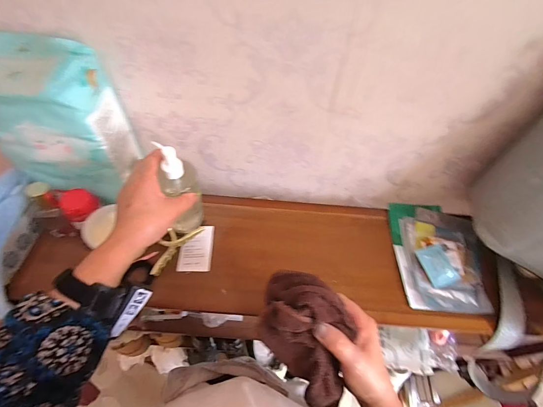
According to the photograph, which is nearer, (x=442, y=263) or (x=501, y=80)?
(x=501, y=80)

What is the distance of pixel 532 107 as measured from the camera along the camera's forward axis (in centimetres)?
40.9

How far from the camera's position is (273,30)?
355mm

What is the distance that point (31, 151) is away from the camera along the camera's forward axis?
1.400ft

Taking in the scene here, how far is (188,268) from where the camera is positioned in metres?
0.48

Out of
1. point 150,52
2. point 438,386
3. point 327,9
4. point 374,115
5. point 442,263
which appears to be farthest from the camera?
point 438,386

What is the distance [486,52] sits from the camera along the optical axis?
362 millimetres

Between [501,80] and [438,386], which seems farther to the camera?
[438,386]

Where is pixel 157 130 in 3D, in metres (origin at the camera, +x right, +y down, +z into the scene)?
(-0.198, -0.127, 0.488)

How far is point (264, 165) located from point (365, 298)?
0.979ft

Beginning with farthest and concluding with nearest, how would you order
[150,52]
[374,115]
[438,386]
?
[438,386] > [374,115] > [150,52]

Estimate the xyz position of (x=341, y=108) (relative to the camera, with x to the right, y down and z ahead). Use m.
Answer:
(0.108, -0.147, 0.434)

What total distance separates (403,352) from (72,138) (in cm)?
68.6

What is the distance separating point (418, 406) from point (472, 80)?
1.16 metres

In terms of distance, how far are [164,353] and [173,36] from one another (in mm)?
838

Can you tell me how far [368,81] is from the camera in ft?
1.29

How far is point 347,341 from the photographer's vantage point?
31.5cm

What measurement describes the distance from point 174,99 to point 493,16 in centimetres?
43.0

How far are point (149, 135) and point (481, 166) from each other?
598mm

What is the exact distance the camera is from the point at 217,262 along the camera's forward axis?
1.624ft

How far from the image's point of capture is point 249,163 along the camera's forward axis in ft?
1.78

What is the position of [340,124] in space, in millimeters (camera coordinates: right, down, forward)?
(112, -129, 457)

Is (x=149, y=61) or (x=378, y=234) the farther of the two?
(x=378, y=234)
